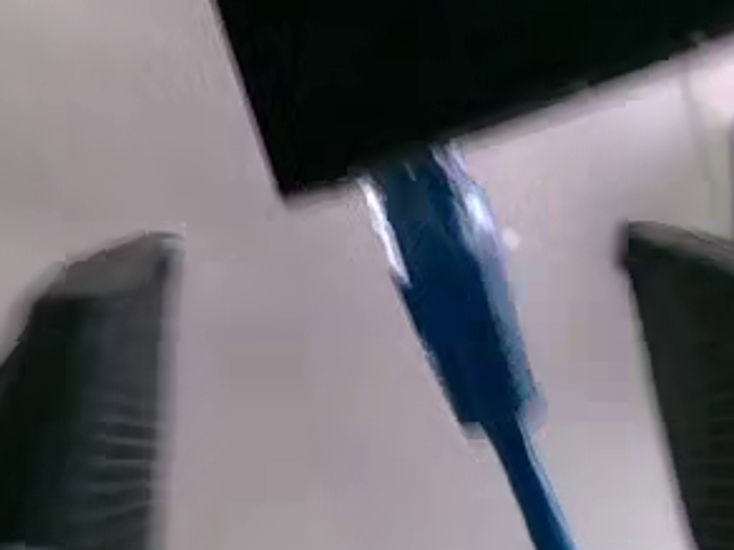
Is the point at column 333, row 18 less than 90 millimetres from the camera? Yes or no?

No

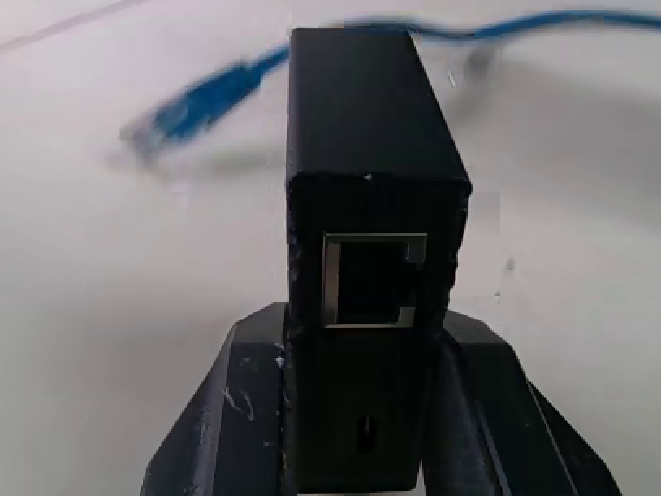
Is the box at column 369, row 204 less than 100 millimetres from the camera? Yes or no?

Yes

